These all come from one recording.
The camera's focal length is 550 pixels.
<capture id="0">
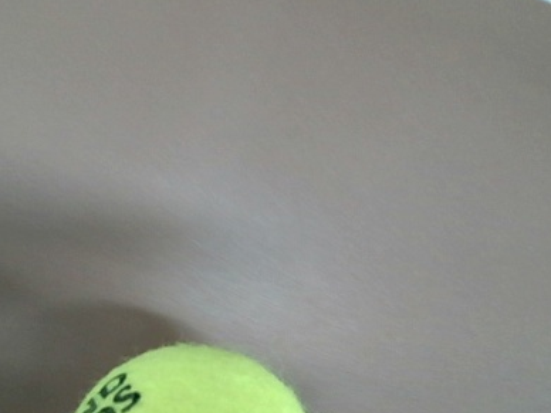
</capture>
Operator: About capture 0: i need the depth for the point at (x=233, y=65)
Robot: 21.9 centimetres.
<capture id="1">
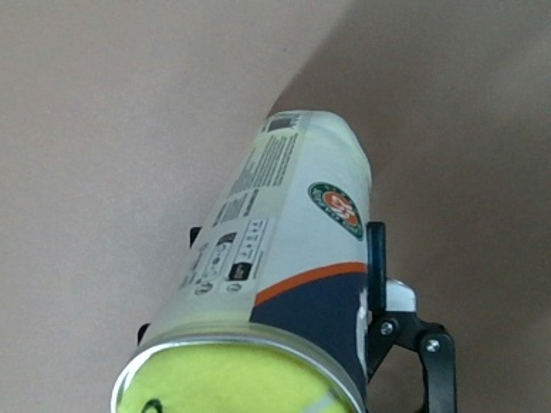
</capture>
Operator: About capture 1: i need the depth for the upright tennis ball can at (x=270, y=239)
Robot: 17.7 centimetres.
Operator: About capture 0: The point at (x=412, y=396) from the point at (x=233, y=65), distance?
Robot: 15.3 centimetres.
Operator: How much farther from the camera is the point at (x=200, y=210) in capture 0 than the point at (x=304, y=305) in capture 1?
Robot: 5.9 centimetres.
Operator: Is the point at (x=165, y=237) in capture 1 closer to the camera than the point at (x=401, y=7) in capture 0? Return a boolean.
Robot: False
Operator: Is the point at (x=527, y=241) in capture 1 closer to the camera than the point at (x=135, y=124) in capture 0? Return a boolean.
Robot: False
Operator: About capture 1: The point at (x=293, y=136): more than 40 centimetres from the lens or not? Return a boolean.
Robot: False
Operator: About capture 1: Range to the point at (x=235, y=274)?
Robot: 16.1 centimetres.
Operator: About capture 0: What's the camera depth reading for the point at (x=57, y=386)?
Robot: 19.1 centimetres.
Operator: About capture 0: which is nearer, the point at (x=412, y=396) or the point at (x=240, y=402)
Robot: The point at (x=240, y=402).
